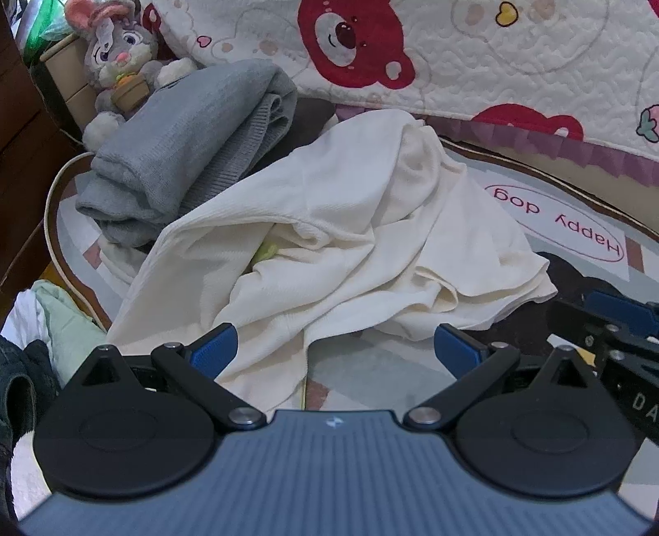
sensor-to-spot at pixel 352,228 distance	33.1 cm.
sensor-to-spot at pixel 532,115 distance	35.5 cm.
sensor-to-spot at pixel 289,342 distance	32.8 cm.
sensor-to-spot at pixel 400,373 distance	30.7 cm.
sensor-to-spot at pixel 460,118 distance	44.1 cm.
sensor-to-spot at pixel 372,62 distance	46.0 cm.
